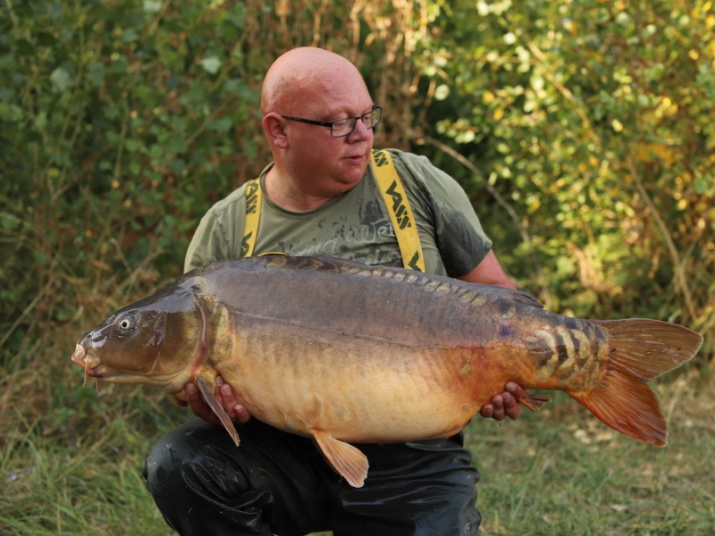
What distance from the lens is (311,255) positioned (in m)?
2.64

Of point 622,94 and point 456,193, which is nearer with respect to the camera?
point 456,193

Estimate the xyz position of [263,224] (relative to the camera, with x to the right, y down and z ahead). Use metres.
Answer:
(-0.27, -0.13, 2.91)

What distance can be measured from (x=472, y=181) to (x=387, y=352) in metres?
4.16

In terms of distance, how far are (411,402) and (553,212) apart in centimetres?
381

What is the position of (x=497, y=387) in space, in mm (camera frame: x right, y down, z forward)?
(343, 292, 2450)

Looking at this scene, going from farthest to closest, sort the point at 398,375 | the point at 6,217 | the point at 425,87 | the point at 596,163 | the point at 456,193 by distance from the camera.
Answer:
the point at 425,87
the point at 596,163
the point at 6,217
the point at 456,193
the point at 398,375

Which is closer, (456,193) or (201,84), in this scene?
(456,193)

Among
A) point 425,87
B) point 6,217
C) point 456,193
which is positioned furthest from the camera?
point 425,87

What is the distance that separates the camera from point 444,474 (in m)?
2.73

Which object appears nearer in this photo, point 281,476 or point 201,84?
point 281,476

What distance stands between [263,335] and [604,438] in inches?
111

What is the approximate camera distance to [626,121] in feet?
16.9

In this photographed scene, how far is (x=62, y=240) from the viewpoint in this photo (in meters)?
4.72

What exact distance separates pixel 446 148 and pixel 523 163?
457 millimetres

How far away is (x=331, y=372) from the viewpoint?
95.3 inches

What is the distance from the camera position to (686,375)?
5299mm

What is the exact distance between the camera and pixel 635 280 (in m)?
5.67

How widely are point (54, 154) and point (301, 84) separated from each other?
2066mm

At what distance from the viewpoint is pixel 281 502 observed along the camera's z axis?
2713 millimetres

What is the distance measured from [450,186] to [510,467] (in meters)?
1.99

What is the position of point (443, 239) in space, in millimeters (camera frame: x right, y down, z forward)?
(248, -81, 2869)

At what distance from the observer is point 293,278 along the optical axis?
99.3 inches
